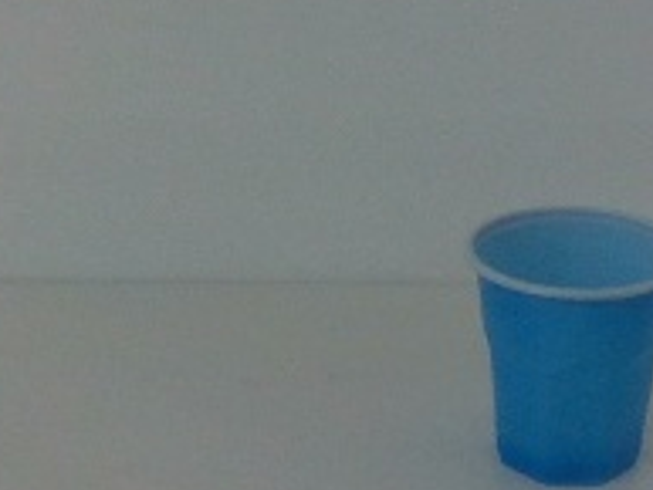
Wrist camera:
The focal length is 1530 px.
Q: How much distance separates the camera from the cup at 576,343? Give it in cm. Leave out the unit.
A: 47.4
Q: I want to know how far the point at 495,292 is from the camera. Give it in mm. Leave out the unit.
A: 484
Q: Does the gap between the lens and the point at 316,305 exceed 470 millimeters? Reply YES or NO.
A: YES
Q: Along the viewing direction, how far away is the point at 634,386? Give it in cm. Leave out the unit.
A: 49.3
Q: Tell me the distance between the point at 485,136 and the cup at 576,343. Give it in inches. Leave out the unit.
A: 6.8
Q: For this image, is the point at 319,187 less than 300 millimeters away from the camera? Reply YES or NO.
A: NO
